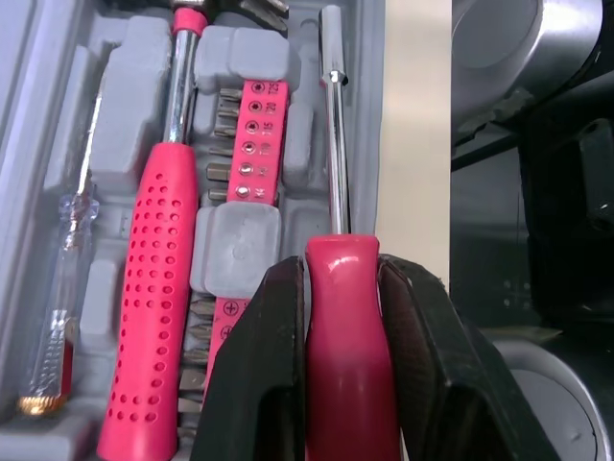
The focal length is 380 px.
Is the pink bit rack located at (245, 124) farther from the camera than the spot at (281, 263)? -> Yes
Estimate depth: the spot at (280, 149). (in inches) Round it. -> In camera coordinates, the spot at (280, 149) has a depth of 5 in.
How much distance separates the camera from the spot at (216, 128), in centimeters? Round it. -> The spot at (216, 128) has a depth from the camera of 14 cm.
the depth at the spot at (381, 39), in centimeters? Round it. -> The range from the camera to the spot at (381, 39) is 14 cm.
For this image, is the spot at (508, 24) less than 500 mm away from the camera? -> Yes
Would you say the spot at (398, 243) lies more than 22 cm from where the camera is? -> No
